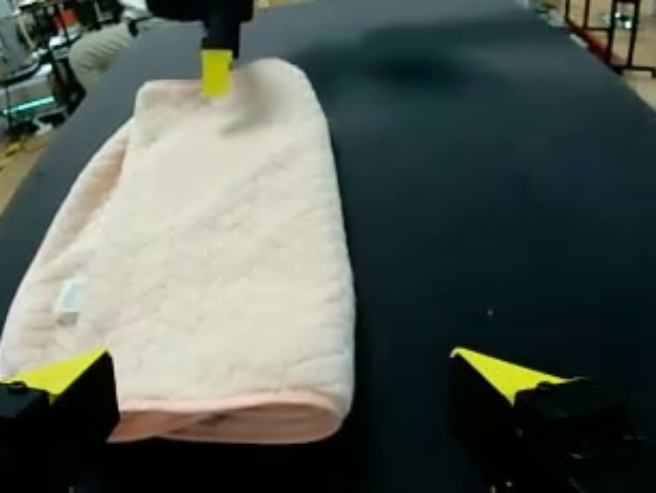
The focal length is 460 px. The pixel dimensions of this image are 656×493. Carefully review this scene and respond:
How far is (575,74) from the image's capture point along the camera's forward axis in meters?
0.440

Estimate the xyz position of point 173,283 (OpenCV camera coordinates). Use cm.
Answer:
(-8.9, 2.3, 25.4)

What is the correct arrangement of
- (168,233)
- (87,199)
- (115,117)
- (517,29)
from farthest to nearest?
(517,29) → (115,117) → (87,199) → (168,233)

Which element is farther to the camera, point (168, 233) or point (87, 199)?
point (87, 199)

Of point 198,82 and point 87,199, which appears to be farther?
point 198,82

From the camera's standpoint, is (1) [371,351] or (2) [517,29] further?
(2) [517,29]

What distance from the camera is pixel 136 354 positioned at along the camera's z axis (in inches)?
8.51

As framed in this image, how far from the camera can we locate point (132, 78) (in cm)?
55.6

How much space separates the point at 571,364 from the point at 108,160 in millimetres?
381

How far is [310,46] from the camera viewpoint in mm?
552

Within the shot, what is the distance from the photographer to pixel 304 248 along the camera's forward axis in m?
0.257

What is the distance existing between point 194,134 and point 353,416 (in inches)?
10.21

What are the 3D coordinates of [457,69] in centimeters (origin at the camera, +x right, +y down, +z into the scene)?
(14.7, -19.0, 46.5)

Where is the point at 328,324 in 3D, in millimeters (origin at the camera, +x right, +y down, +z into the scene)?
(0, 37, 213)

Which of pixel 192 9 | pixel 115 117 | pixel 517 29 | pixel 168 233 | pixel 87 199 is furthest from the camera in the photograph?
pixel 517 29

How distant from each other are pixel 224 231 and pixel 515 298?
18.2 cm

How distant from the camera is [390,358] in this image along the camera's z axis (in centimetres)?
24.0

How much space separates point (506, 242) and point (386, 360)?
116 mm

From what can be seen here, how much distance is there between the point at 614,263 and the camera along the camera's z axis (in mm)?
261

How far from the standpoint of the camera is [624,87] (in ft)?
1.363

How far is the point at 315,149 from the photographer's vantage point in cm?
32.4

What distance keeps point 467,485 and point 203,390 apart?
0.422 feet

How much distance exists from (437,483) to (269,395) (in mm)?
91
